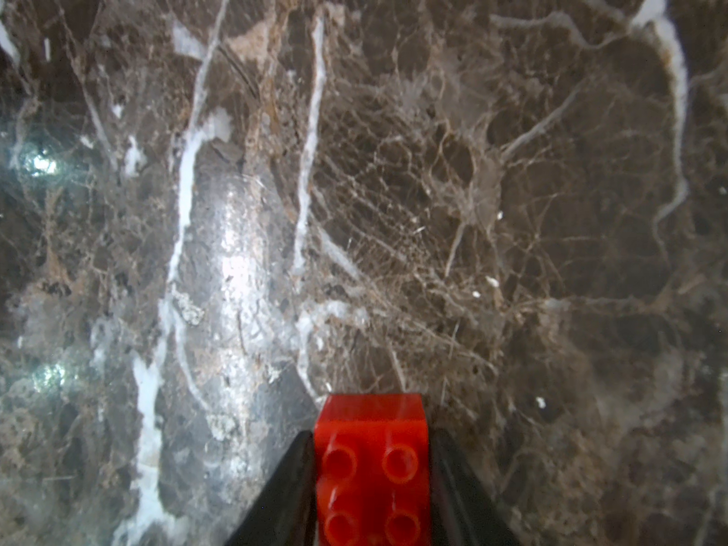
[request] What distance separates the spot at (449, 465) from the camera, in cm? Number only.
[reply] 7.6
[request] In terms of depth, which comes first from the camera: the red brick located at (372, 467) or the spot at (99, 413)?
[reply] red brick located at (372, 467)
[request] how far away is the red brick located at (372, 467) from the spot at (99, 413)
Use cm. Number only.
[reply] 10.3
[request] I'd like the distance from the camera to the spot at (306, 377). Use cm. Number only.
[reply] 10.6
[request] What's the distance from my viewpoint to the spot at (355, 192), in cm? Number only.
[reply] 10.3
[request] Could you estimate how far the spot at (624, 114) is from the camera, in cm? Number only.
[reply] 9.4
